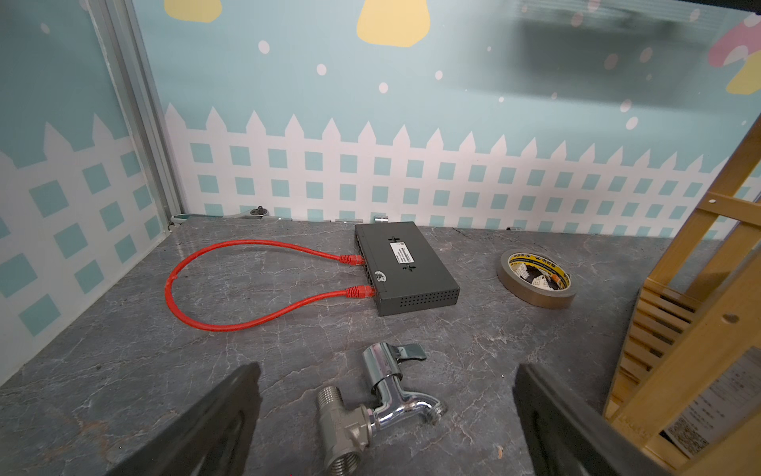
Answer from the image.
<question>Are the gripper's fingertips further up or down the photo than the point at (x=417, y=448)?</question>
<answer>Up.</answer>
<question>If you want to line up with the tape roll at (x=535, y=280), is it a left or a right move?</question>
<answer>Right.</answer>
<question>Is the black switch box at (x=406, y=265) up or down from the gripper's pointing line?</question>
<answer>Down.</answer>
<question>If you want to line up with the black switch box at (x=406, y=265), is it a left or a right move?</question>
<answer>Right.</answer>
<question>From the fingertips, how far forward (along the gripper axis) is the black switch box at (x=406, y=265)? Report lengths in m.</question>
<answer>0.223 m.</answer>
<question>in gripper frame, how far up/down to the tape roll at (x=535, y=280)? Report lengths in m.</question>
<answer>Down 0.132 m.</answer>
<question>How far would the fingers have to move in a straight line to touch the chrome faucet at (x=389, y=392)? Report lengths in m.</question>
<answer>0.133 m.</answer>
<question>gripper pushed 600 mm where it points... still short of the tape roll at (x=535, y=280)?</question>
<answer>No.</answer>
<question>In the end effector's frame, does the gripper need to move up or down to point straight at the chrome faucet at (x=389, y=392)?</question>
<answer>Down.</answer>
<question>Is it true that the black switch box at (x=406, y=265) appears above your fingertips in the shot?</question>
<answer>Yes.</answer>
